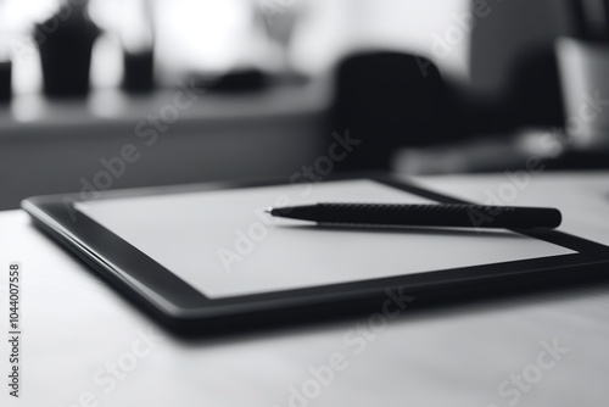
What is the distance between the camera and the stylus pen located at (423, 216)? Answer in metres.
About 0.600 m
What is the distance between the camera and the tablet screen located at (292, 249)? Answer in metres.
About 0.575 m
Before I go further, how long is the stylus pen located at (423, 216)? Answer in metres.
About 0.141 m
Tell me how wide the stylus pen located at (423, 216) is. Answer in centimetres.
About 0.9 cm
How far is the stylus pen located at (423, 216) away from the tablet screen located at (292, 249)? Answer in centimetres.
About 6.9 cm
